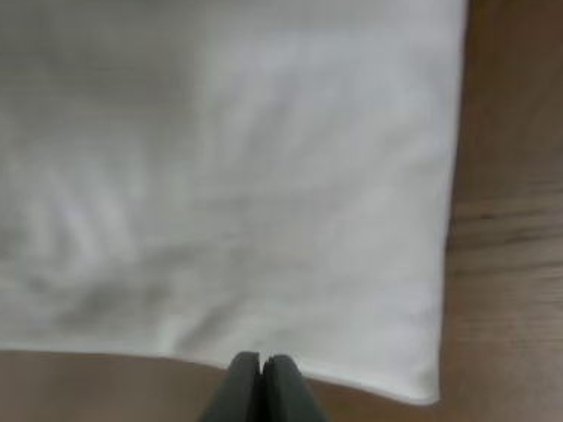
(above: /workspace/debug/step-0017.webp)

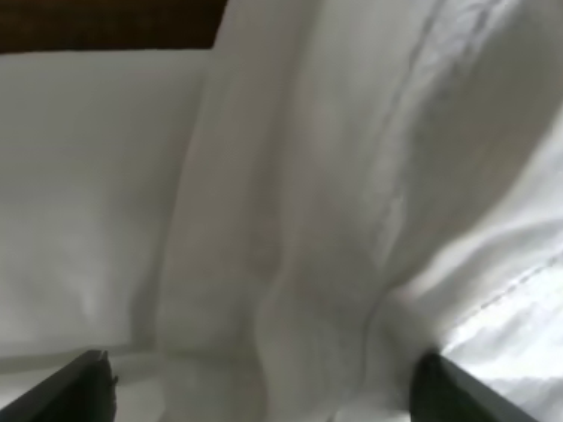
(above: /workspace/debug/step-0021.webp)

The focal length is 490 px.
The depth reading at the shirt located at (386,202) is 90 millimeters.
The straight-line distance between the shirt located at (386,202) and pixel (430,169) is 10 millimeters.
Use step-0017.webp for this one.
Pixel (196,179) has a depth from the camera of 179 millimeters.
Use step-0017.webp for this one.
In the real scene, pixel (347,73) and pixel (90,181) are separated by 108 millimeters, point to point.
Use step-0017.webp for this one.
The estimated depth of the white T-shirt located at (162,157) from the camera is 178 millimeters.
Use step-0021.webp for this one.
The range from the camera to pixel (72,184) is 92 millimeters.
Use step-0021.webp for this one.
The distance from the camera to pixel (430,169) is 89 millimeters.
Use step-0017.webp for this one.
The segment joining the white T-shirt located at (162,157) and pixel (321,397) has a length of 120 millimeters.
